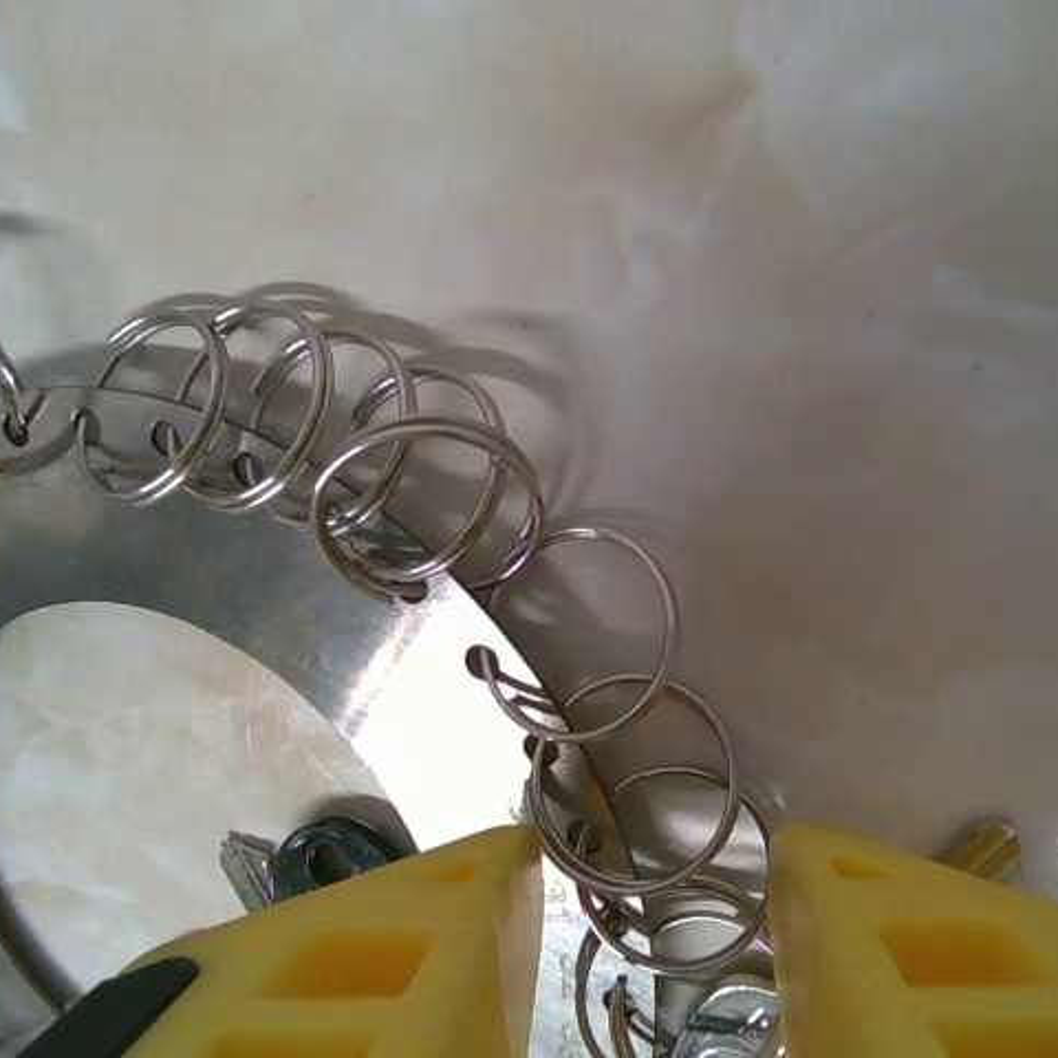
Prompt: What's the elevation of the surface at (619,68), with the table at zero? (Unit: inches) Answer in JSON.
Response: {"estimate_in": 0.0}

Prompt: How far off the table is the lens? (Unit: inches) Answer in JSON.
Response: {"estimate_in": 3.4}

